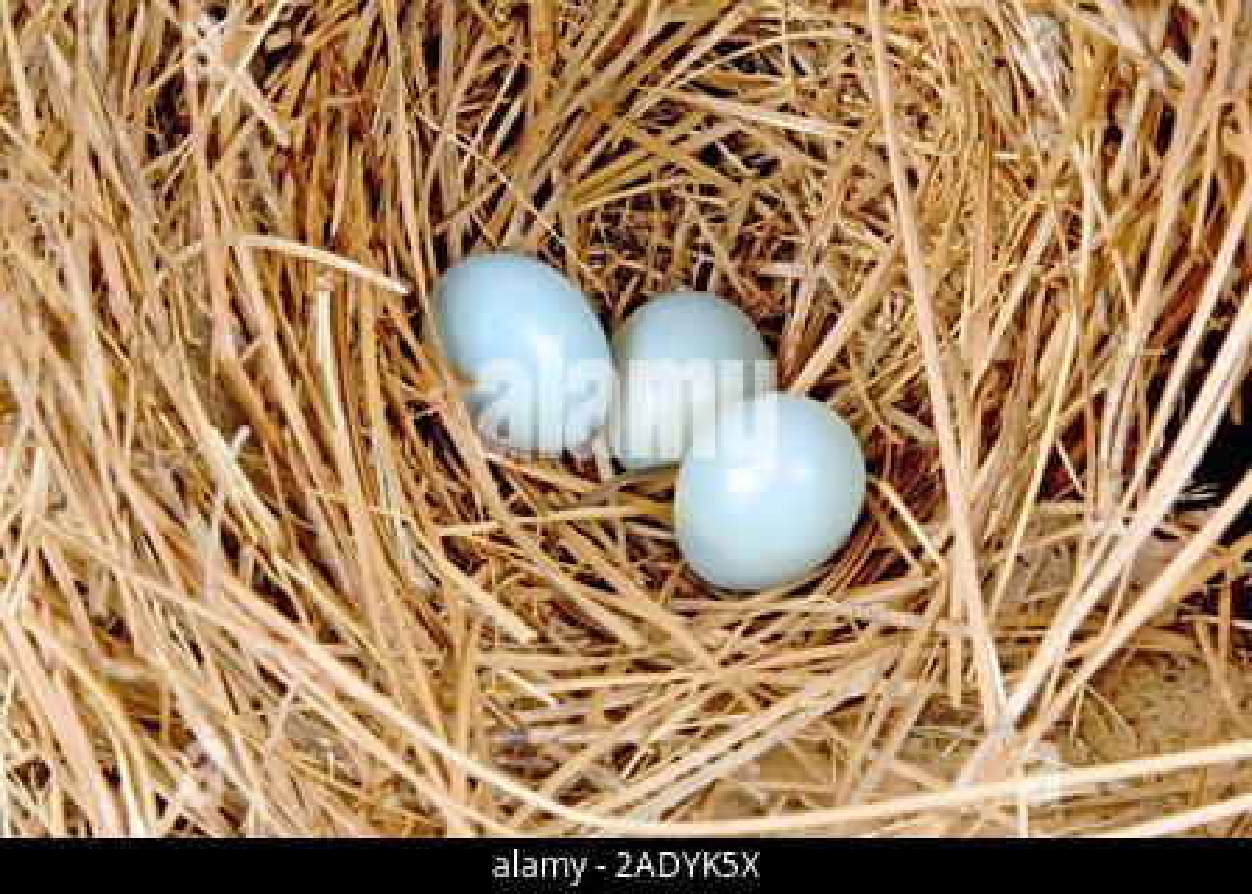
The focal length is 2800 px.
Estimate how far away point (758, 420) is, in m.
0.251
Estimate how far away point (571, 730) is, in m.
0.236
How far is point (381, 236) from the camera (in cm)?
25.9
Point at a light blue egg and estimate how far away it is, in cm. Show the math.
Pixel: (523, 353)
Endpoints: (468, 258), (579, 445)
Apparent size = √((579 - 468)² + (445 - 258)²) = 217 px
Actual size ≈ 2.0 cm
Distance from the camera = focal length × actual size / apparent size = 2800 × 2.0 / 217 = 25.8 cm
